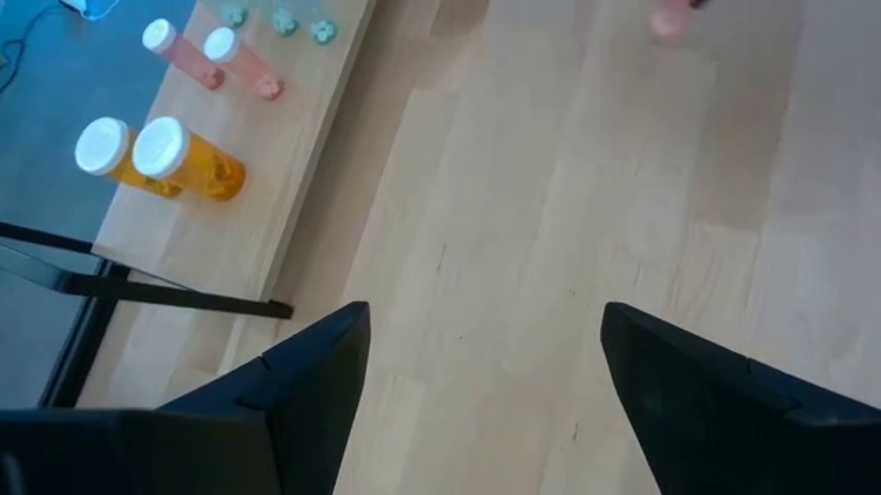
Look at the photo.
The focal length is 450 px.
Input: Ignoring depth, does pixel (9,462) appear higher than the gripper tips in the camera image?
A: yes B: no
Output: B
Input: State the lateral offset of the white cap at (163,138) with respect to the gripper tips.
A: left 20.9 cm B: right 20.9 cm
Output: A
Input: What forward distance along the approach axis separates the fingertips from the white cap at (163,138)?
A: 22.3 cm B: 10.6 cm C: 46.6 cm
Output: A
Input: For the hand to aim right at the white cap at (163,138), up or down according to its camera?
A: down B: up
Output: B
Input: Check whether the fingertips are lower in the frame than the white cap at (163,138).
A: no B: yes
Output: B
